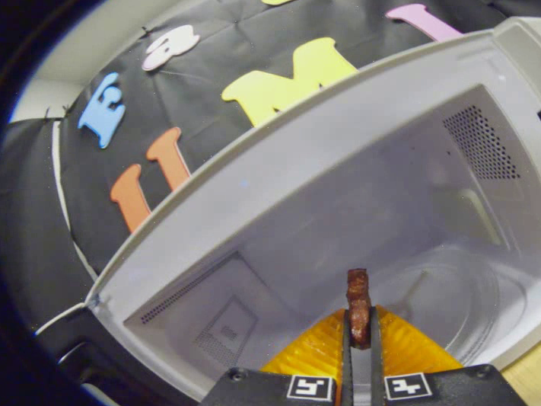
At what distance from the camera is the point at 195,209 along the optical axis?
0.351ft

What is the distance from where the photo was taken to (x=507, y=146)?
8.8 centimetres

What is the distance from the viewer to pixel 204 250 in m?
0.108

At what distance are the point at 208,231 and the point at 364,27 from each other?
2.454ft

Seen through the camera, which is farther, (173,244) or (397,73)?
(173,244)

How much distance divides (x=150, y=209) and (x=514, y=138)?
698 millimetres

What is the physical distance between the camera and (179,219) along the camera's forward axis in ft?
0.359

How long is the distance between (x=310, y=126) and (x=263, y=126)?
0.75 inches

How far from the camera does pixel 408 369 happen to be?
0.188ft

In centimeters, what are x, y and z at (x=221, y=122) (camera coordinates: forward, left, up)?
(59.6, 13.8, 23.1)

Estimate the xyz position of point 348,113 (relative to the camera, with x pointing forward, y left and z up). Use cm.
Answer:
(8.9, -2.9, 4.1)

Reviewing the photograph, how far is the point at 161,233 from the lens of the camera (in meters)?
0.112

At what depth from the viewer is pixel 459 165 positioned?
0.155 metres

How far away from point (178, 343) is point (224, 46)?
841 millimetres

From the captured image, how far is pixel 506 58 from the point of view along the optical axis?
0.064m

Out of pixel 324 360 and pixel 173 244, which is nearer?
pixel 324 360

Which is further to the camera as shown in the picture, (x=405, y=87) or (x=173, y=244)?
(x=173, y=244)

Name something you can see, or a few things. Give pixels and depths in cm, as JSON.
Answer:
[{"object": "food", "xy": [358, 299], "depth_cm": 11.8}]
